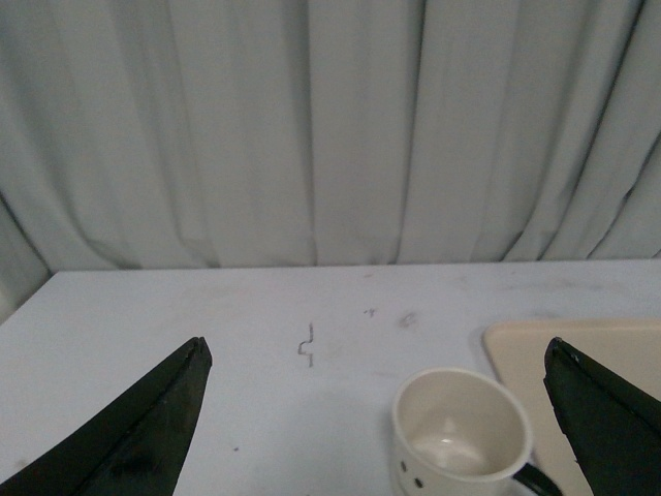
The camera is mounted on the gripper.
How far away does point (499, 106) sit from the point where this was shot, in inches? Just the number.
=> 18.1
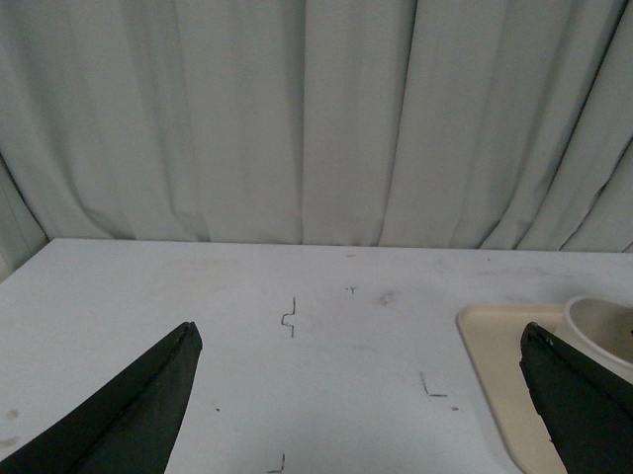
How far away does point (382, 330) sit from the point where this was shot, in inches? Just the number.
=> 18.2
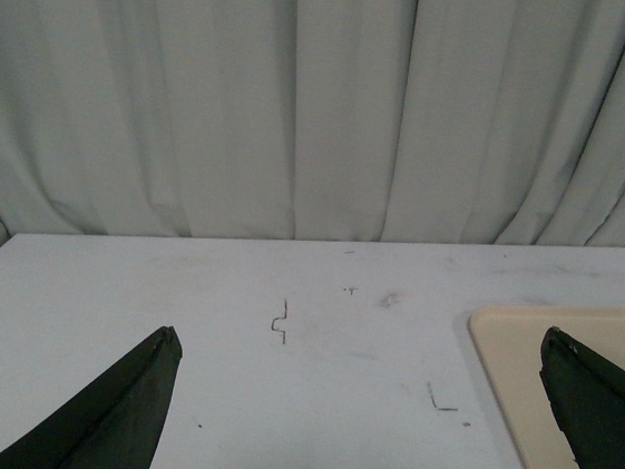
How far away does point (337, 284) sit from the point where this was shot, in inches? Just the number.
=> 21.1
